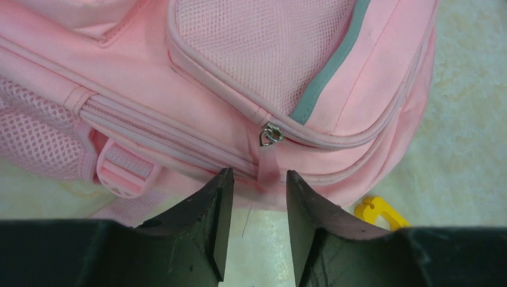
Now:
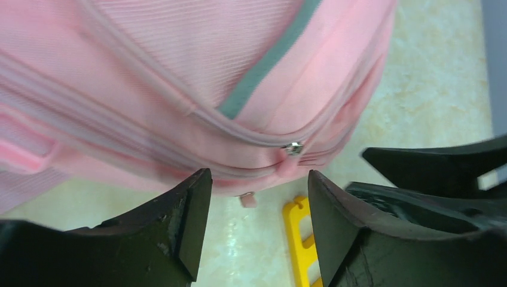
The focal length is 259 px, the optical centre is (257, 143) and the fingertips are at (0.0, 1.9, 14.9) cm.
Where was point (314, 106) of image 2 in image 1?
[377, 105]
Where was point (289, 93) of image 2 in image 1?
[350, 96]
